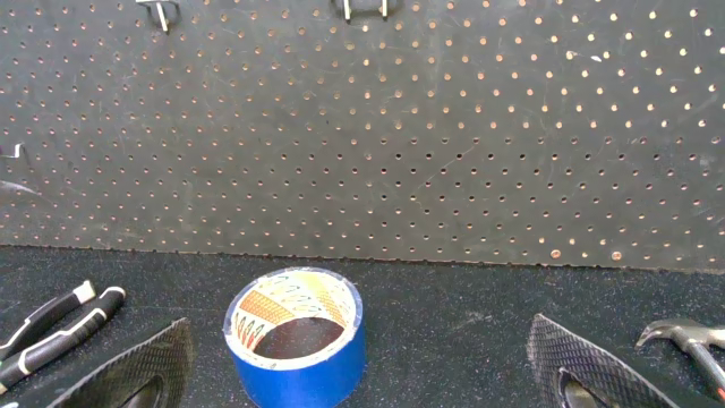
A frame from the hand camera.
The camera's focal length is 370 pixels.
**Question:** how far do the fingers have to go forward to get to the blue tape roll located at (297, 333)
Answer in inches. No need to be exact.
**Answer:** 5 in

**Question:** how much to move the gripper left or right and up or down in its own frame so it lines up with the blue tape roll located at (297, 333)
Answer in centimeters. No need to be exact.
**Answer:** left 5 cm and down 15 cm

